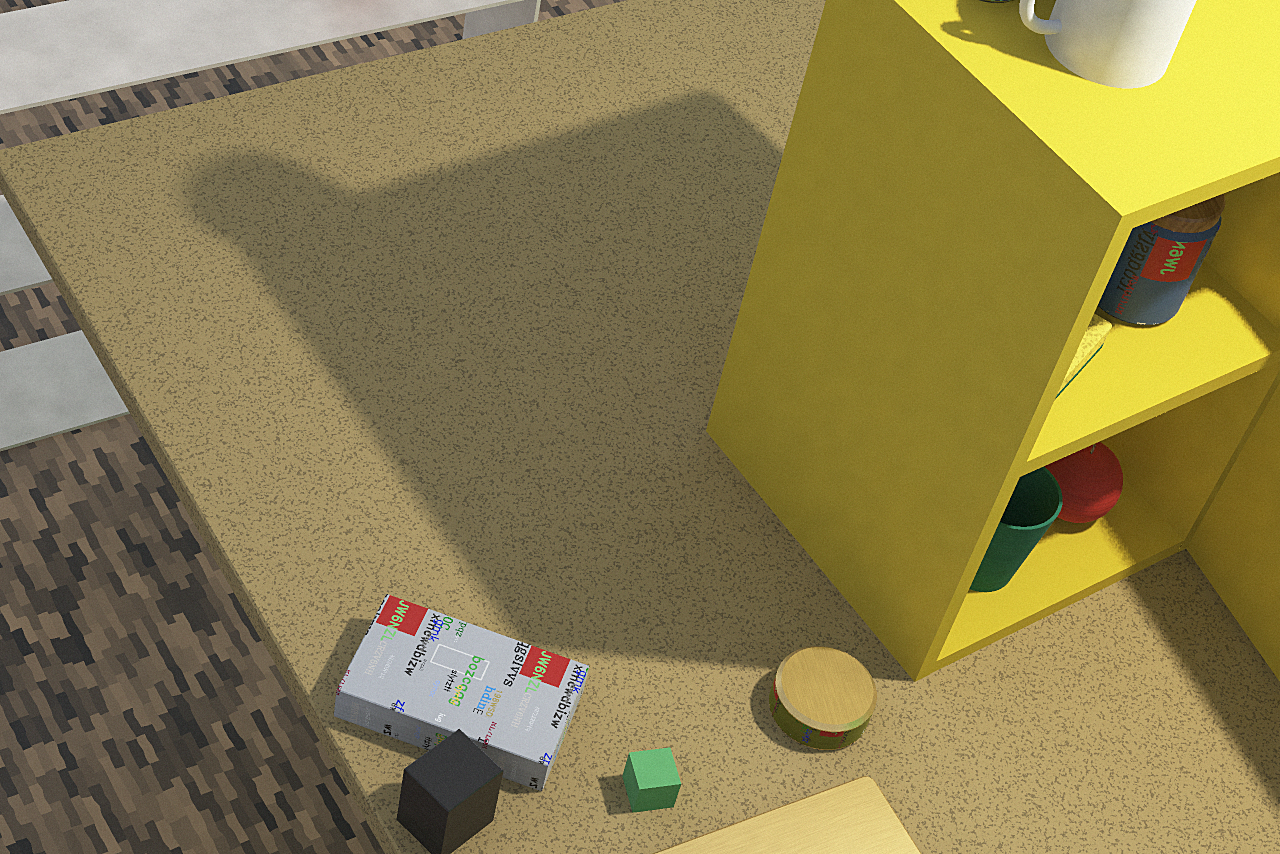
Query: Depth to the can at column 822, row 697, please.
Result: 5.6 feet
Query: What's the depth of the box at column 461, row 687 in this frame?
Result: 5.4 feet
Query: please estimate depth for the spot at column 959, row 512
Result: 5.4 feet
